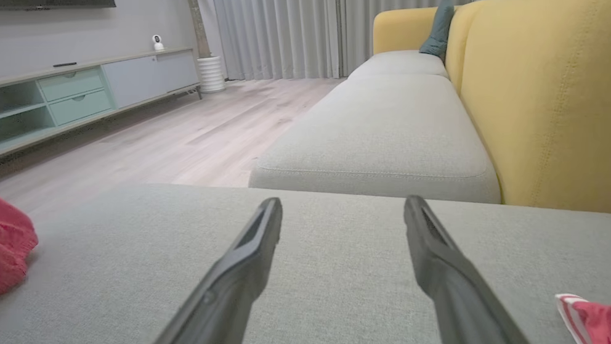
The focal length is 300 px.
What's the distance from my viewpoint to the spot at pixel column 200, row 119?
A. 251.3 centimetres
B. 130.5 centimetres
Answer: A.
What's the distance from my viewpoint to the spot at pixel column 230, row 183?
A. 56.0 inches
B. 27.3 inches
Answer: A.
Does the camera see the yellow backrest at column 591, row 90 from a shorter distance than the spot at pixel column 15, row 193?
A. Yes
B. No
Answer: A.
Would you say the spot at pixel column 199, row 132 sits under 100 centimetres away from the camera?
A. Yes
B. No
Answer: B.
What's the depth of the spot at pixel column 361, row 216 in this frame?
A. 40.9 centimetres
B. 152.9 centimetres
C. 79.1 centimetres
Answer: A.
